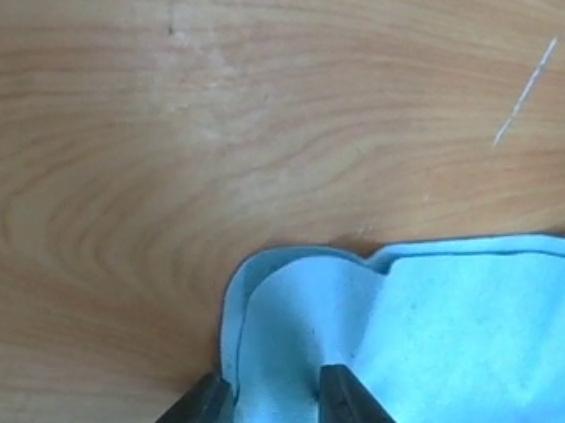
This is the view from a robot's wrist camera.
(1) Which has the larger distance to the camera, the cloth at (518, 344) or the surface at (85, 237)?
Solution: The cloth at (518, 344)
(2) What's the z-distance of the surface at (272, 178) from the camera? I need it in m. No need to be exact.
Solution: 0.14 m
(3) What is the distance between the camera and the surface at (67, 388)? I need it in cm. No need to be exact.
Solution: 14 cm
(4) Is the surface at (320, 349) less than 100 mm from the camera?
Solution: No
